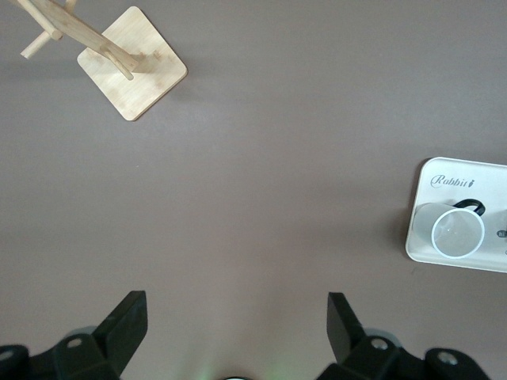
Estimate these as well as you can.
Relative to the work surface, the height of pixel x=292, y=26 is 0 millimeters.
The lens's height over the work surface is 632 millimeters.
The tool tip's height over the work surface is 479 millimeters.
